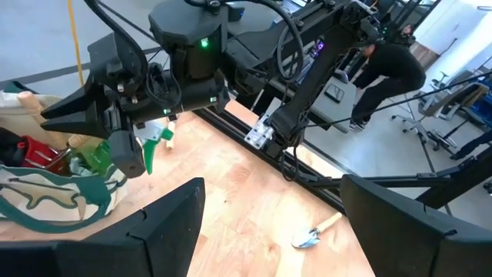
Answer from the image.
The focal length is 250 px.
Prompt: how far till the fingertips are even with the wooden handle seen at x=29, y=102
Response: The wooden handle seen at x=29, y=102 is 214 mm ahead.

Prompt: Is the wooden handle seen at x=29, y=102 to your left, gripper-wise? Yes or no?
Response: yes

